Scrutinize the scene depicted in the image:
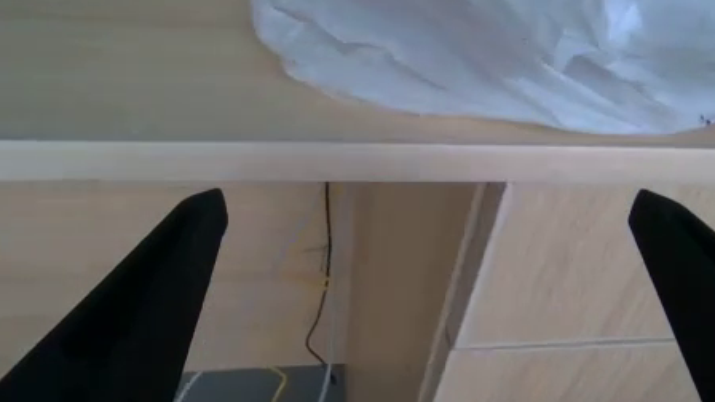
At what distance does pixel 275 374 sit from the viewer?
106.3 cm

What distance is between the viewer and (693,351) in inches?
3.85

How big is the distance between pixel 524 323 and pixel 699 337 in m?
0.19

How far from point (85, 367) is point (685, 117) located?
0.20m

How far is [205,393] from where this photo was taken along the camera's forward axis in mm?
1035

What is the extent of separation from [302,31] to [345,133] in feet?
0.14

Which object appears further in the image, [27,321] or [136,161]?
[27,321]

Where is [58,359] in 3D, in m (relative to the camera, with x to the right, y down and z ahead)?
(-0.044, 0.024, 0.078)

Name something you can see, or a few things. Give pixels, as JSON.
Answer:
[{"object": "bag", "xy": [554, 26]}]

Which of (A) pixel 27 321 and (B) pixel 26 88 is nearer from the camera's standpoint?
(B) pixel 26 88

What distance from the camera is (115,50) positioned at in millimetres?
224

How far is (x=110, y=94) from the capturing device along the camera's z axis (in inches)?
7.83

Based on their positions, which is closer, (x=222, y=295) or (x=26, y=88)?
(x=26, y=88)

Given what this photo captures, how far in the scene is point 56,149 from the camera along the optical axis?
175mm

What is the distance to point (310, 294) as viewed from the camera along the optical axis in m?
0.93

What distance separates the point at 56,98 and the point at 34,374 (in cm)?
14.8

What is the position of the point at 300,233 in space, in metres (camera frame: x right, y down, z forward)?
(-0.090, 0.053, 0.832)

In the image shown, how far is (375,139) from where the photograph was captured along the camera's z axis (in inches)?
7.40
